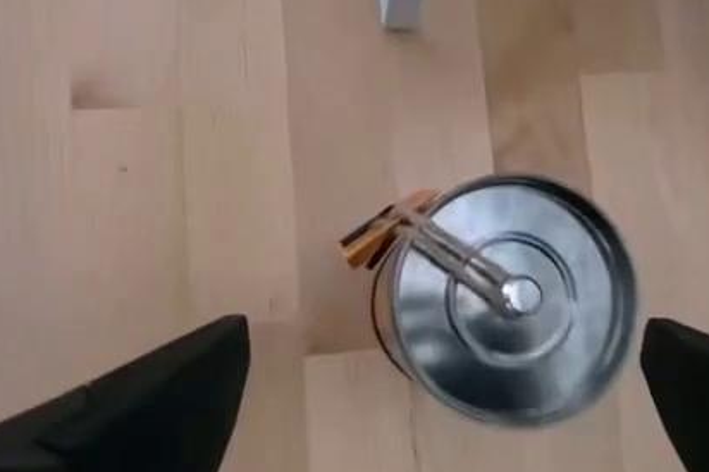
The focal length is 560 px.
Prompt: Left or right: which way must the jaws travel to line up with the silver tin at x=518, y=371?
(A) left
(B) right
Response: B

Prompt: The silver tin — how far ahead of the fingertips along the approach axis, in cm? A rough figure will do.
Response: 4 cm

